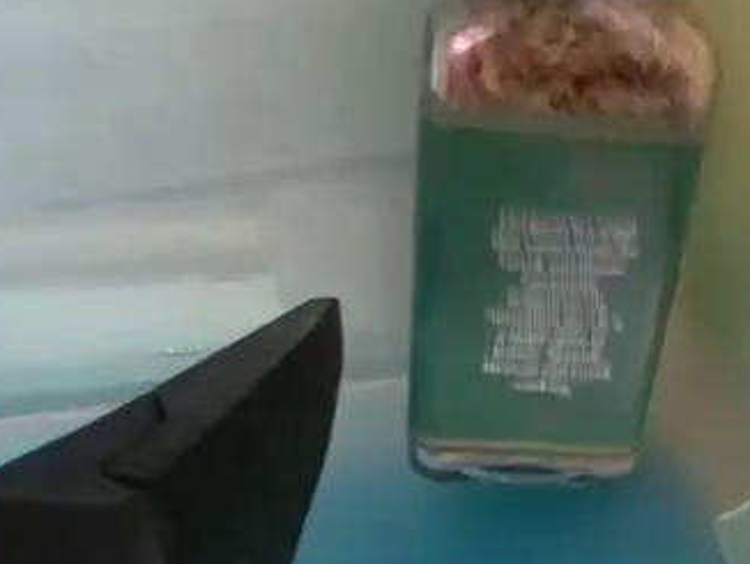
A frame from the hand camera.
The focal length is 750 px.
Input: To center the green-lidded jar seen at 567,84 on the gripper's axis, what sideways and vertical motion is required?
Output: 1 mm to the right, then 34 mm up
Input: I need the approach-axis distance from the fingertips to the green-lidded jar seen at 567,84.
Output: 8 mm
